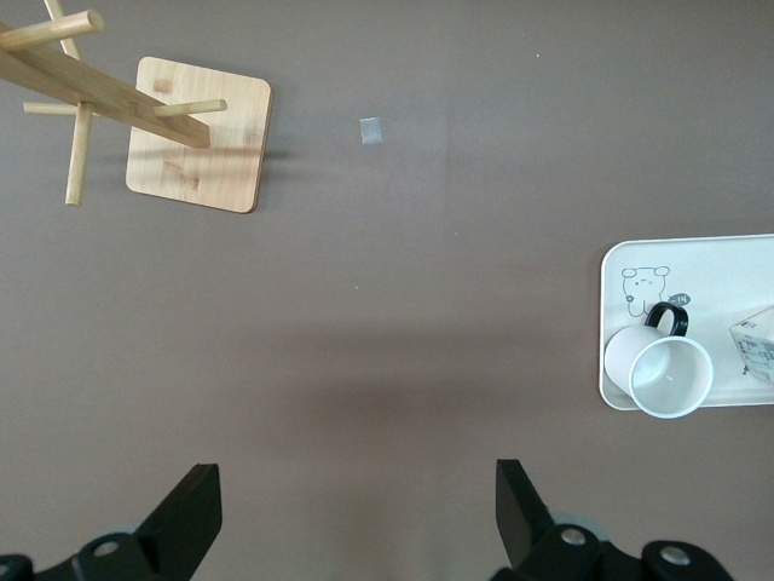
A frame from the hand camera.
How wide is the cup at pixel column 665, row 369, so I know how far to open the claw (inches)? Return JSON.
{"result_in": 3.7}

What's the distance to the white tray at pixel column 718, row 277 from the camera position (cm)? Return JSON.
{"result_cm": 58.8}

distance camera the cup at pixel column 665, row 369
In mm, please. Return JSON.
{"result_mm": 587}

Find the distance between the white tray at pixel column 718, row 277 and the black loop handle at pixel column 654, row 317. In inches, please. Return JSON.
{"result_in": 4.0}

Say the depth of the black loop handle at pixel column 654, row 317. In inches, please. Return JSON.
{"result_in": 22.6}

